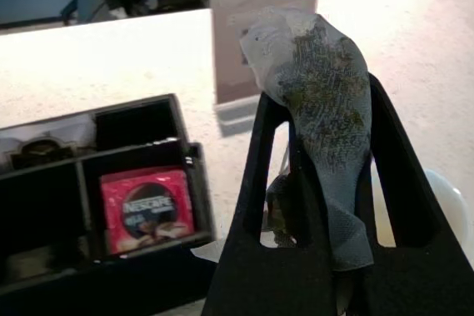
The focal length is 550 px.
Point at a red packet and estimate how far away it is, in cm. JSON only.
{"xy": [147, 193], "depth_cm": 42.8}
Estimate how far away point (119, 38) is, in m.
0.625
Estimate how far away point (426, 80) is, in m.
0.598
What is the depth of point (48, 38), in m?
0.622
